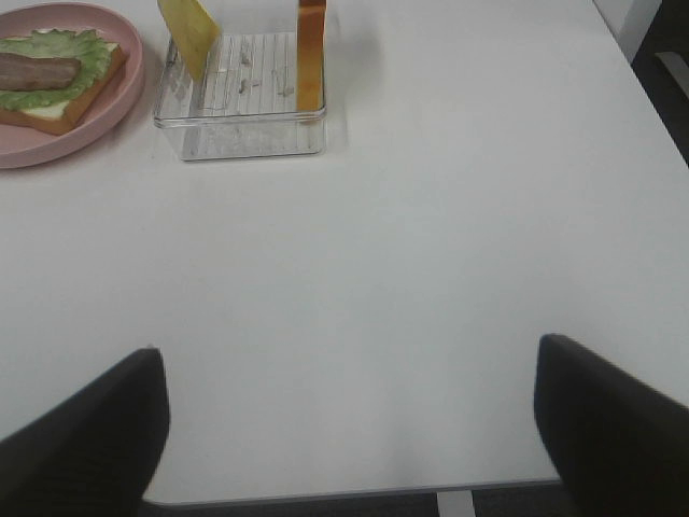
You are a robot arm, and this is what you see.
Question: If I wanted my jaws lined up with the plate near <25, 145>, how far would I slide sideways in cm? Leave out the unit. Positive means right.
Answer: -25.7

Question: The plate near <25, 145> — how far ahead of the fingertips along the approach axis in cm? Leave out the unit.
Answer: 35.3

